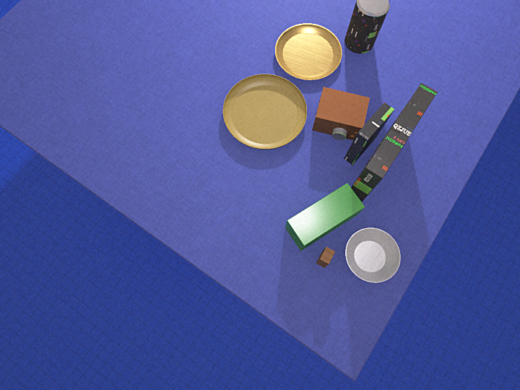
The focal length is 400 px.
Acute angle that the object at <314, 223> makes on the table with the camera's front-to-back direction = 56°
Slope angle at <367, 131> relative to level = 0°
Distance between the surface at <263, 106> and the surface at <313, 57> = 6.5 in
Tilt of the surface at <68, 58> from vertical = 90°
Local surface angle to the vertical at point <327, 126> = 0°
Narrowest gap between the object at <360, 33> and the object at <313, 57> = 0.6 in
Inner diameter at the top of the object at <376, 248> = 3.9 in
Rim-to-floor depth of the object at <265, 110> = 0.6 in
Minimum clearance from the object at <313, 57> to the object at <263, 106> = 0.7 in
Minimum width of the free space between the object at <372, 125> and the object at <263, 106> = 4.0 in
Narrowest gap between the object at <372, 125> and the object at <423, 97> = 0.5 in
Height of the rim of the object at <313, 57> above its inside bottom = 0.4 in
